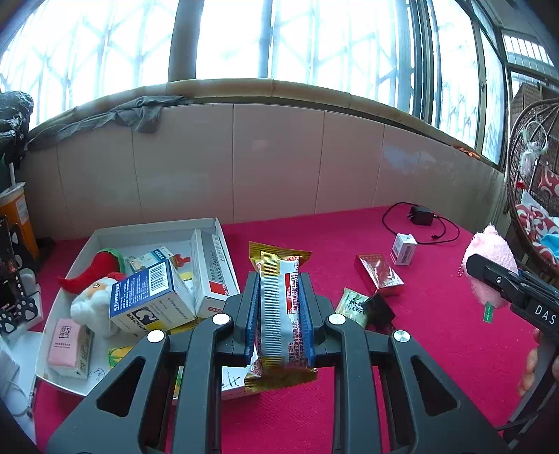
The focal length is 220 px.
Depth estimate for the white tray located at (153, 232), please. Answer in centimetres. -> Estimated at 35.3 centimetres.
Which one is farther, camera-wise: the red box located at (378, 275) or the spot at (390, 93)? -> The spot at (390, 93) is the farther one.
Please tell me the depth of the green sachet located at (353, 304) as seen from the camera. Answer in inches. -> Depth: 10.2 inches.
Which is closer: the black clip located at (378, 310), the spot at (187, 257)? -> Closer: the black clip located at (378, 310)
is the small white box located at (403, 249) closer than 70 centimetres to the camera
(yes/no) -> yes
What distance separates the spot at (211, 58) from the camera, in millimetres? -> Around 441 millimetres.
